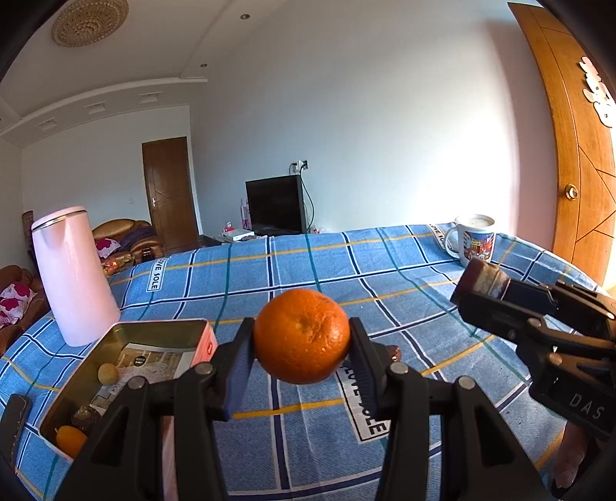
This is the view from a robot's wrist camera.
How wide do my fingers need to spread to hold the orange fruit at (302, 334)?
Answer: I'd estimate 42 mm.
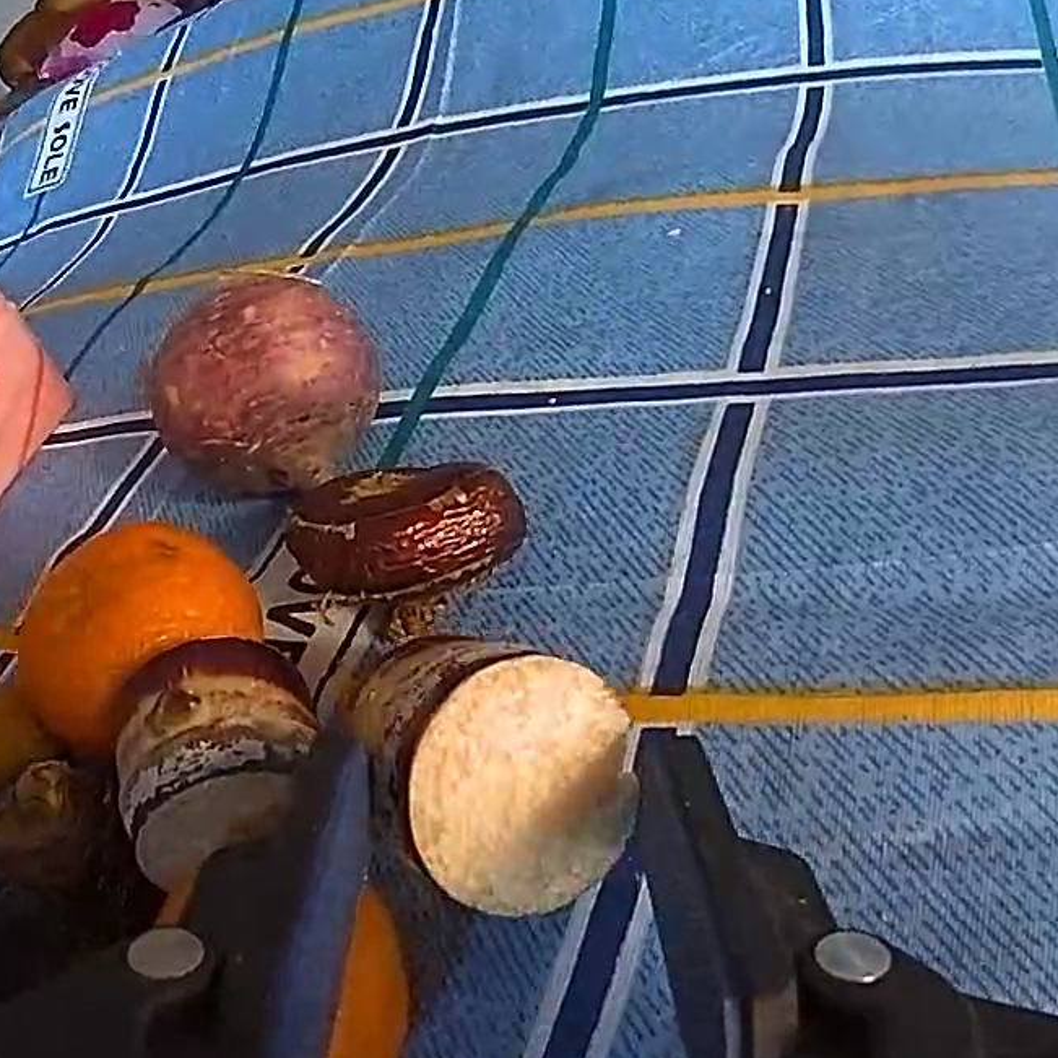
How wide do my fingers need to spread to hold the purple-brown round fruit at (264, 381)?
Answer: I'd estimate 46 mm.
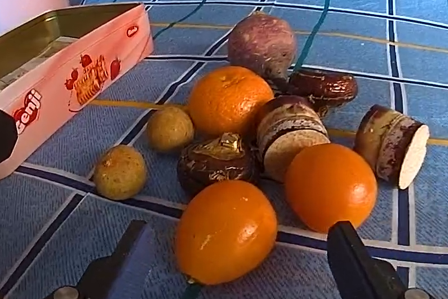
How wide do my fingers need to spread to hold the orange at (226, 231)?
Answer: I'd estimate 39 mm.
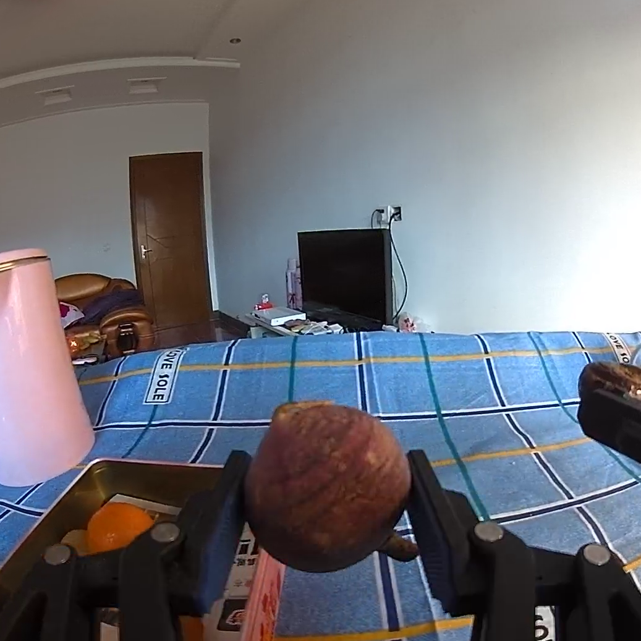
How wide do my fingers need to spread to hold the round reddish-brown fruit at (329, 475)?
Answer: I'd estimate 40 mm.
